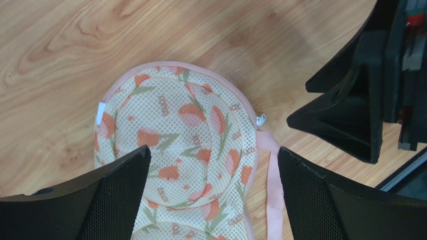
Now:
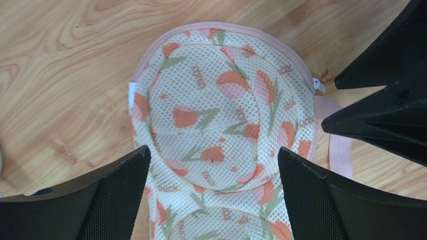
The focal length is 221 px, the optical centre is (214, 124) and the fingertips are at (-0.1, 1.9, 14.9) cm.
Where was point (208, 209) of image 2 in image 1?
[159, 224]
